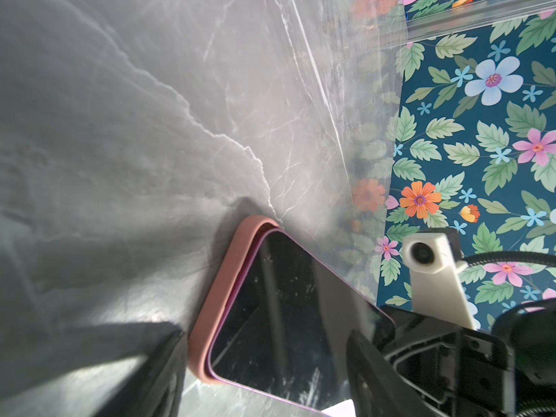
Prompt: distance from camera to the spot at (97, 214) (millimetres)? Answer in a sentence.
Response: Along the camera's viewing axis, the spot at (97, 214) is 64mm out.

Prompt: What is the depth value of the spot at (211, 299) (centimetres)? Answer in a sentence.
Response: In this image, the depth of the spot at (211, 299) is roughly 10.2cm.

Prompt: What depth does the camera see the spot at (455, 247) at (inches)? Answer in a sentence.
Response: The distance from the camera to the spot at (455, 247) is 8.0in.

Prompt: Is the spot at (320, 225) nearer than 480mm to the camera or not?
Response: yes

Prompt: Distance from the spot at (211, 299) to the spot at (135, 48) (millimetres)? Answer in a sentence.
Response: The distance from the spot at (135, 48) to the spot at (211, 299) is 90mm.

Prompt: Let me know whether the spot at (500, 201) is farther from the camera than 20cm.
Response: yes

